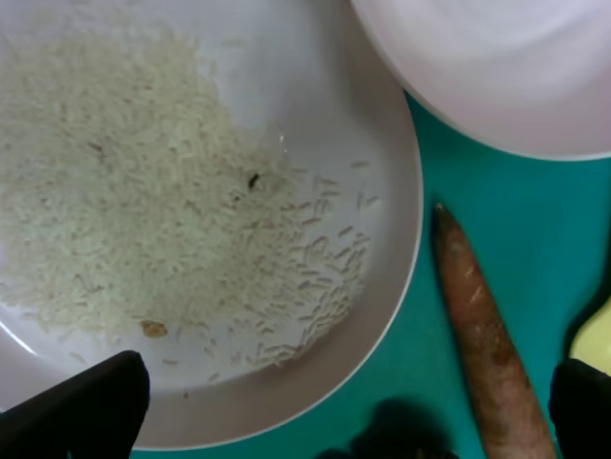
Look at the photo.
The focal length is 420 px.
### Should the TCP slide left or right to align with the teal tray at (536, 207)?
right

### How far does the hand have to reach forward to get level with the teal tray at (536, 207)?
7.4 cm

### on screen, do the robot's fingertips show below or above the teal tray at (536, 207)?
below

